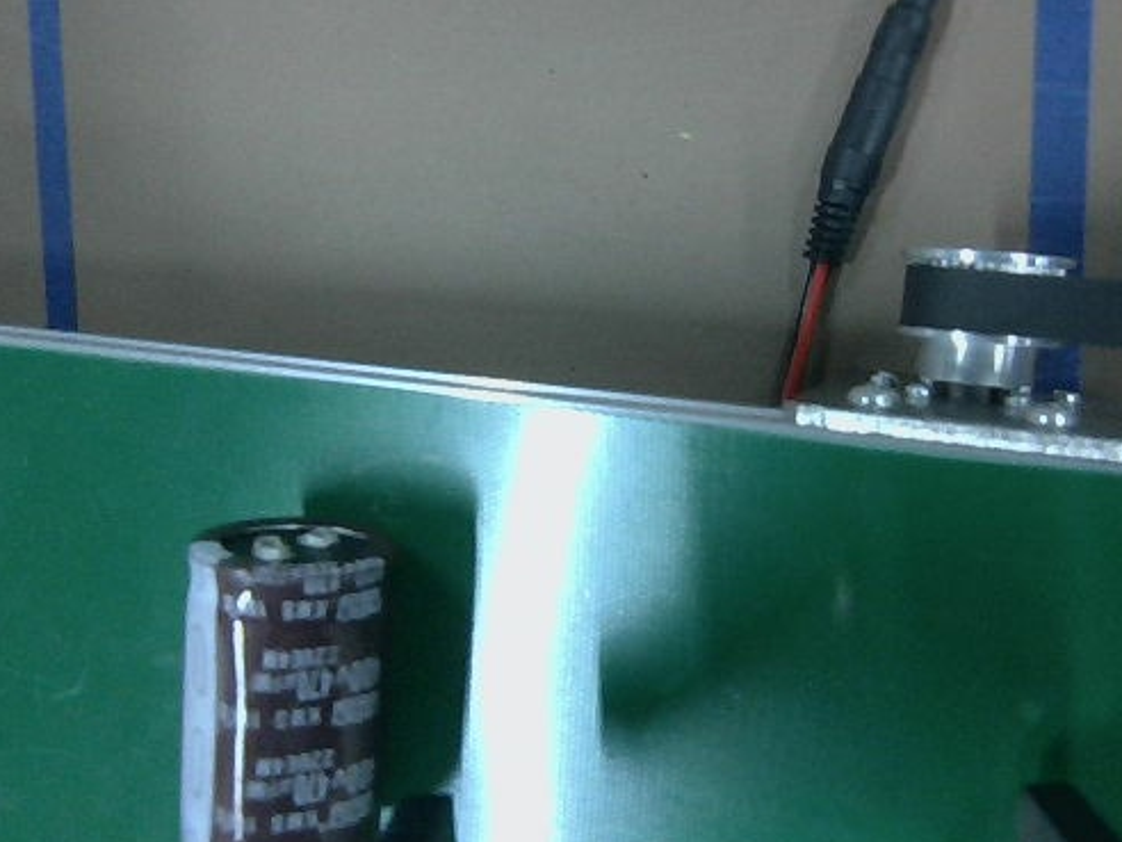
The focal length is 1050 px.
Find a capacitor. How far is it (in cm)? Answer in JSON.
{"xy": [286, 594], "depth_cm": 16.0}
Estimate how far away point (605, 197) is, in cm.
22.9
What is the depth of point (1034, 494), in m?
0.144
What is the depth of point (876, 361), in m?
0.215
